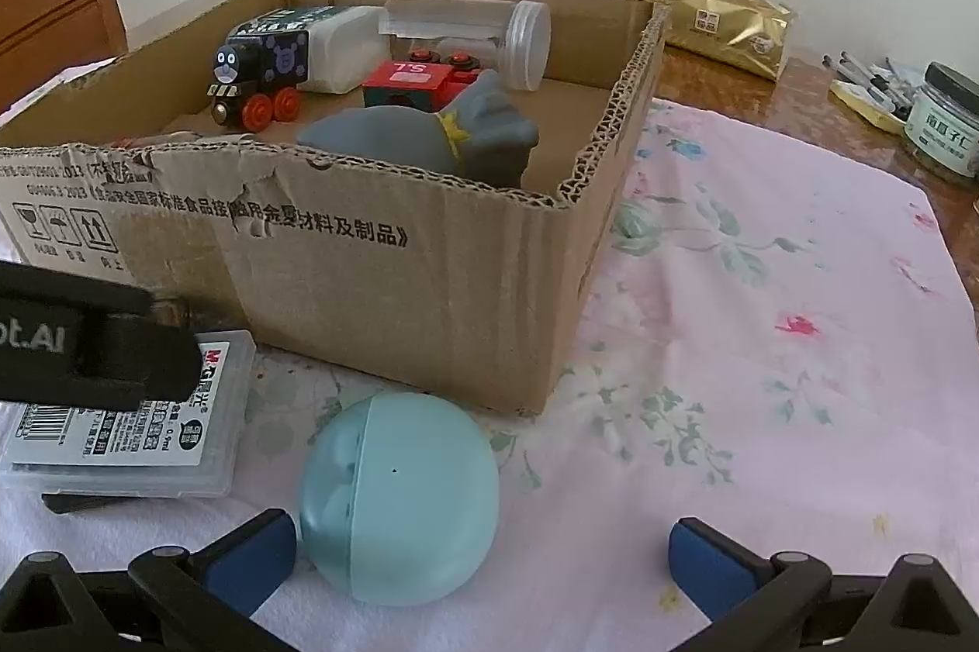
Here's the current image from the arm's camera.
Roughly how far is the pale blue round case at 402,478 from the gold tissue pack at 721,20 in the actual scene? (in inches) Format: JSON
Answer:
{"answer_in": 17.2}
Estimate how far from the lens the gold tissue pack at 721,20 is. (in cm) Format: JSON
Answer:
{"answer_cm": 36.2}
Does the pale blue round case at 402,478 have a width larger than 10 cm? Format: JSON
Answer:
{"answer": false}
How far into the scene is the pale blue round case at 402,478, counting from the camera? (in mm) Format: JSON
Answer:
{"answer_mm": 138}
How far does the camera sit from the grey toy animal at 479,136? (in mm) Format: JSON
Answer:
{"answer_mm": 173}
